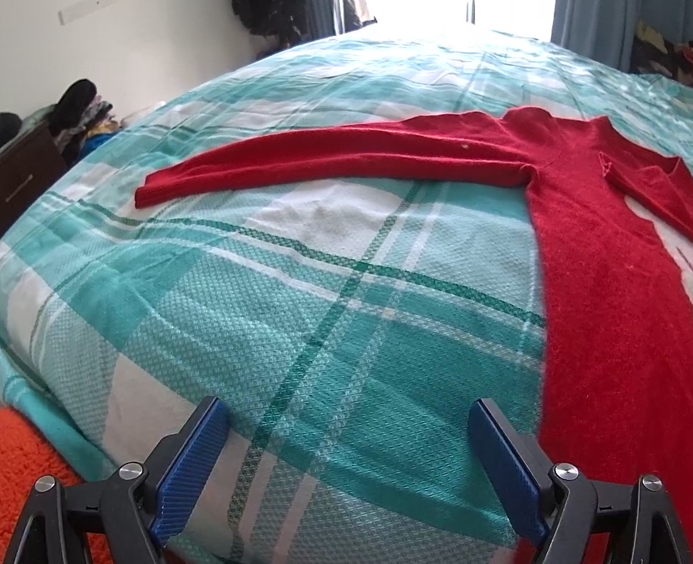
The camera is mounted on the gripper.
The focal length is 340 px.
which farther pixel (363, 174) vs pixel (250, 75) ... pixel (250, 75)
Euclidean pixel (272, 261)–pixel (250, 75) (cm) ... 51
depth of pixel (338, 192) (cm) ... 22
pixel (304, 362) distance from lens (cm) ... 13
nearer to lens (pixel (272, 261) / pixel (287, 343)) ... pixel (287, 343)
pixel (91, 361) depth estimate (cm) ... 13
